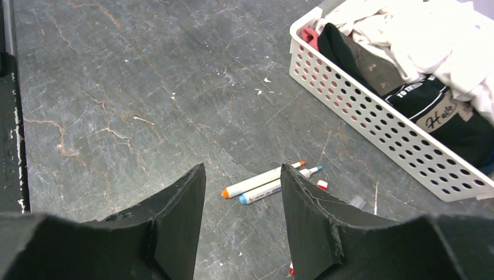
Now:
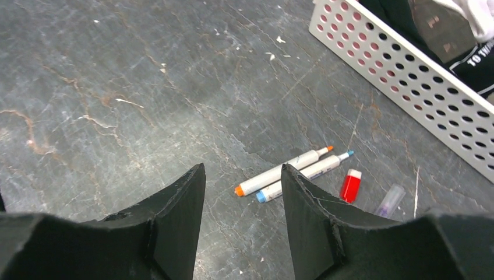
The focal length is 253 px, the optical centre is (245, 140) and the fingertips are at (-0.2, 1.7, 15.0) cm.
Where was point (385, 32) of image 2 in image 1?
[338, 73]
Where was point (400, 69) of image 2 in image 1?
[354, 101]
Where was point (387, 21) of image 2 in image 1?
[338, 65]
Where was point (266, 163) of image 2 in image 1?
[249, 172]
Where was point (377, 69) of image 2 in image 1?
[339, 102]
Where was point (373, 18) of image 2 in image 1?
[328, 63]
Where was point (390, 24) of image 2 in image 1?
[341, 66]
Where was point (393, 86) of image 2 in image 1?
[352, 116]
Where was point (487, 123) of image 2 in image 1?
[418, 141]
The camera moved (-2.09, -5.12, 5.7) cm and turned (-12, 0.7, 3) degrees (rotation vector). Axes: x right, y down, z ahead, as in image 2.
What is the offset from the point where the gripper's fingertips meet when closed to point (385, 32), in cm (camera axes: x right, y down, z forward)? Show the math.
Match in image 1: (338, 73)
Lens distortion: small
With the camera's turn undone = (338, 73) rotated by (12, -0.7, -3) degrees = (337, 7)
Disparity in x = 337 - 385 = -48 px
Pixels from centre = 337 - 245 = 92 px
Depth = (focal length * move right - pixels from centre * move ahead) / disparity = (253 * (-2.09) - 92 * 5.7) / (-48) = (-528.77 - 524.4) / (-48) = -1053.17 / (-48) = 21.9 cm
Right of the camera ~ 12.3 cm
Down from the camera ~ -9.5 cm
Offset = (right, down, depth) - fingertips = (12.3, -9.5, 21.9) - (-0.2, 1.7, 15.0) = (12.5, -11.2, 6.9) cm
Would closing now pinch that exact spot? no
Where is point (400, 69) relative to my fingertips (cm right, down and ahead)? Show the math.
Match in image 1: (354, 101)
Lens distortion: small
With the camera's turn undone = (354, 101) rotated by (12, -0.7, -3) degrees = (353, 38)
Disparity in x = 353 - 400 = -47 px
Pixels from centre = 353 - 245 = 108 px
Depth = (focal length * move right - pixels from centre * move ahead) / disparity = (253 * (-2.09) - 108 * 5.7) / (-47) = (-528.77 - 615.6) / (-47) = -1144.37 / (-47) = 24.3 cm
Right of the camera ~ 15.1 cm
Down from the camera ~ -7.0 cm
Offset = (right, down, depth) - fingertips = (15.1, -7.0, 24.3) - (-0.2, 1.7, 15.0) = (15.3, -8.7, 9.3) cm
Would closing now pinch that exact spot? no
